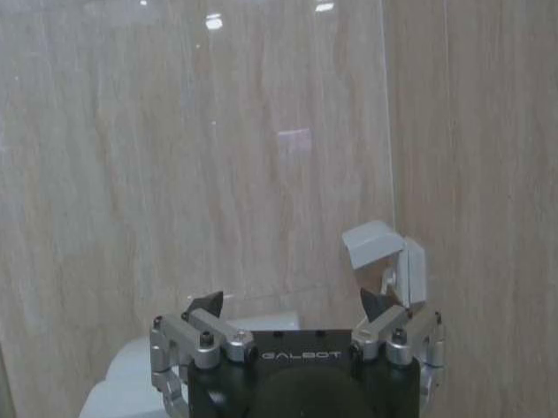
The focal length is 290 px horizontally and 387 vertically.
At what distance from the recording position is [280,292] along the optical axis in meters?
0.737

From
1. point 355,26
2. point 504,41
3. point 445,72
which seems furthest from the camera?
point 355,26

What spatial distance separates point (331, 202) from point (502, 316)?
392mm

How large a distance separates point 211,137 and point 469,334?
0.597 meters

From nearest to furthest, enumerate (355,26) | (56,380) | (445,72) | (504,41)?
(504,41)
(445,72)
(355,26)
(56,380)

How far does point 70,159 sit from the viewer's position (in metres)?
0.710

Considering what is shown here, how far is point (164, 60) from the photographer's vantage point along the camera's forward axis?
27.10 inches

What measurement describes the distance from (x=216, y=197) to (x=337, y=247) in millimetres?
315

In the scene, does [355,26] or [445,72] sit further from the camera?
[355,26]

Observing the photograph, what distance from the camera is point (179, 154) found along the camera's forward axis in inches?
27.63

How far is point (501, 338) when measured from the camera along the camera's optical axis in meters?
0.389

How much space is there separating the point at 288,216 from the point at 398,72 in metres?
0.348

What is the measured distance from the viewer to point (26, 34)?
0.700 meters

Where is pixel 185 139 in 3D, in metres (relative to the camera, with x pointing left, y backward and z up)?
(0.226, -0.698, 0.127)

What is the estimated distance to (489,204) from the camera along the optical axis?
1.290 ft

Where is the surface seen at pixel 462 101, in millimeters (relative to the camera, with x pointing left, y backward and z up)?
(-279, -432, 123)

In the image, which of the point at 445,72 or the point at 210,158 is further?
the point at 210,158

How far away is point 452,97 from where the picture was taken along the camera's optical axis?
455 mm

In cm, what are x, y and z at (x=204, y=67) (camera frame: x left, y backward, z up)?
(17.6, -68.7, 25.2)

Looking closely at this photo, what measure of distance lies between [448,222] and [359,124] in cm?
28.5

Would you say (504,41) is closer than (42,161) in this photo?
Yes

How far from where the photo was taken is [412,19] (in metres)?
0.556

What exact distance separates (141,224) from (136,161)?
118mm
